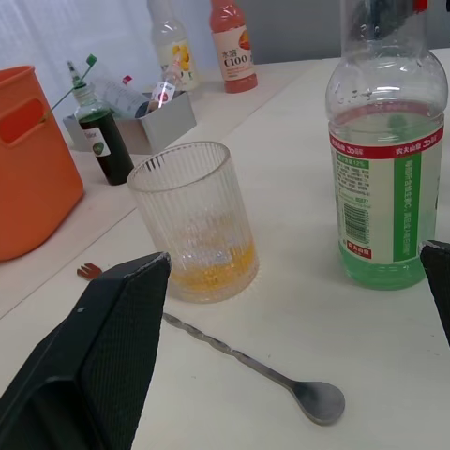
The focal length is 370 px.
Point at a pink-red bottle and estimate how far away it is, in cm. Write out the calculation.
Pixel: (231, 45)
Endpoints: (216, 48), (249, 41)
Size in pixels = sqrt((249 - 216)^2 + (48 - 41)^2) = 34 px
Physical size ≈ 5.9 cm
Depth = focal length * physical size / size in pixels = 370 * 5.9 / 34 = 64.2 cm
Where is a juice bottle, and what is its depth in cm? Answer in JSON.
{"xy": [388, 178], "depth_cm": 19.7}
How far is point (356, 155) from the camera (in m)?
0.198
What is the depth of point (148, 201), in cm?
22.1
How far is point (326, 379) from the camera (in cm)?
19.7
